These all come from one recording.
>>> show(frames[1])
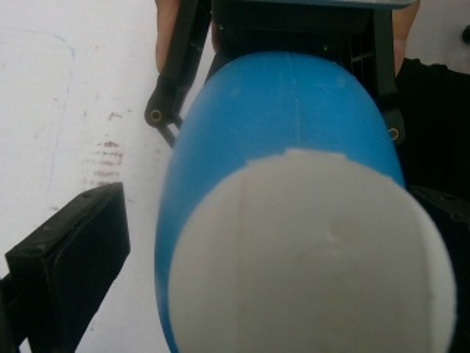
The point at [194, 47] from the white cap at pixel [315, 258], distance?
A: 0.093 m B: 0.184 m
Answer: A: 0.093 m
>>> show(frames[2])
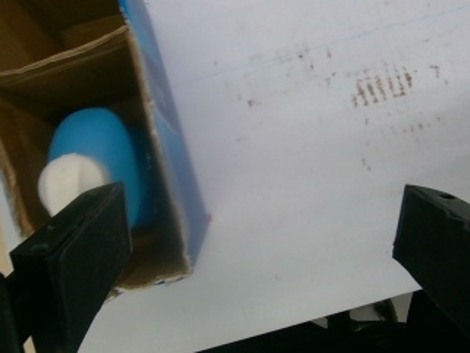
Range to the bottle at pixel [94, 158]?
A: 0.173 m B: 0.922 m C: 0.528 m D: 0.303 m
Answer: A: 0.173 m
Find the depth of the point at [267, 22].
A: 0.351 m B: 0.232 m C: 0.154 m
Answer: A: 0.351 m
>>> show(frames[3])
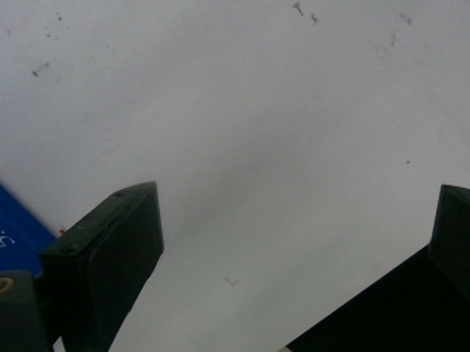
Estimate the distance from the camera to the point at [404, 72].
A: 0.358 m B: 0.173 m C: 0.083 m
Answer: B: 0.173 m
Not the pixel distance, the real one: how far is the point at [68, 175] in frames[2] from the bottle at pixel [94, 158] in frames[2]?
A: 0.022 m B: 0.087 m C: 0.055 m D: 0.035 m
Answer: A: 0.022 m
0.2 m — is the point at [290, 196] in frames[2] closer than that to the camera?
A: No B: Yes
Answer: A: No
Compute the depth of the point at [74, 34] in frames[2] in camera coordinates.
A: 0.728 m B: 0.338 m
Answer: B: 0.338 m
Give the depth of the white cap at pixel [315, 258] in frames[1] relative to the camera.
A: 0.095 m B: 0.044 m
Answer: B: 0.044 m
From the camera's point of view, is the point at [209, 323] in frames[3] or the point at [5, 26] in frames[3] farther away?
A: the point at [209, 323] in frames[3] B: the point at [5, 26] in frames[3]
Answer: A: the point at [209, 323] in frames[3]
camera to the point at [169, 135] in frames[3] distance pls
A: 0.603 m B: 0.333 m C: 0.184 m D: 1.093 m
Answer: C: 0.184 m
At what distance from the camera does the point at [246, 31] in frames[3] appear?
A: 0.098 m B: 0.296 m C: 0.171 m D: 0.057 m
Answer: C: 0.171 m
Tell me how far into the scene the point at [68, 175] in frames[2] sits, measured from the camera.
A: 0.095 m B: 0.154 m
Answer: B: 0.154 m
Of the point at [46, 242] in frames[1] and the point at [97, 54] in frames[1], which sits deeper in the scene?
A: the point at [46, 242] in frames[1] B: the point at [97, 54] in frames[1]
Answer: B: the point at [97, 54] in frames[1]
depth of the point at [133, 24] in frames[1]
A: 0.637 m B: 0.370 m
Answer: B: 0.370 m
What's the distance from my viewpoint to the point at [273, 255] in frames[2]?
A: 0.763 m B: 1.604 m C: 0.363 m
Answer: C: 0.363 m
